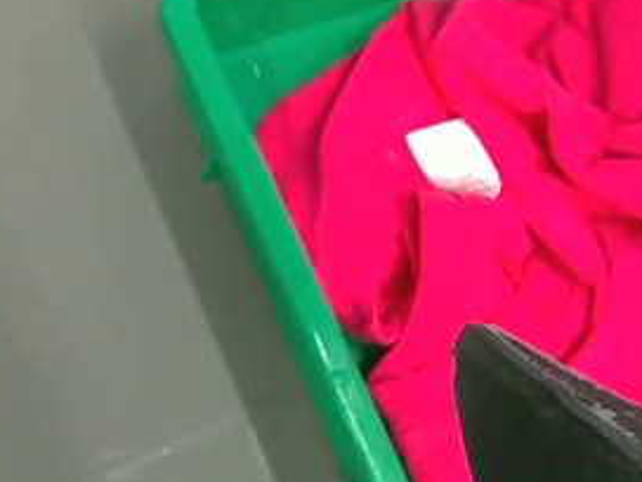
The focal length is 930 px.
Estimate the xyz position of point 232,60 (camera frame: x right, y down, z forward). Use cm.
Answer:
(-3.6, -7.3, 37.3)

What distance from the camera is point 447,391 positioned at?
346mm

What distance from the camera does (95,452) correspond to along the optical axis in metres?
0.321

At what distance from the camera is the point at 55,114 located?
0.347 m

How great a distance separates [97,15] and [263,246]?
0.128m

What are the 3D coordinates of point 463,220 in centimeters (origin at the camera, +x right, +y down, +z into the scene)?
(5.2, -0.8, 35.6)

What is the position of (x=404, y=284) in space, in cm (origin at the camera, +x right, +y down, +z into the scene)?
(3.0, 1.6, 34.9)

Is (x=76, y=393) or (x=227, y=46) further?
(x=227, y=46)

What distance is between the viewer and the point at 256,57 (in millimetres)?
377

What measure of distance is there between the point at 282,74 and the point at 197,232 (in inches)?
3.03

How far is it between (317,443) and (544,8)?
0.207 metres

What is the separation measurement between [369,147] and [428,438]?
11.0cm

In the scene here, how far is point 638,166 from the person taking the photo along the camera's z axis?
1.232 feet

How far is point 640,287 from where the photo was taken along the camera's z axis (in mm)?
375

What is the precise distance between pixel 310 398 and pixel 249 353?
0.094 feet

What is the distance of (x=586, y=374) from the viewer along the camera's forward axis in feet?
1.194

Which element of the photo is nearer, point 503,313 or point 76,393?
point 76,393

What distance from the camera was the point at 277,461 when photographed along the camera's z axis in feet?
1.122

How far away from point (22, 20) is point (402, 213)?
166 mm

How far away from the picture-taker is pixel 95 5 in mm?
364
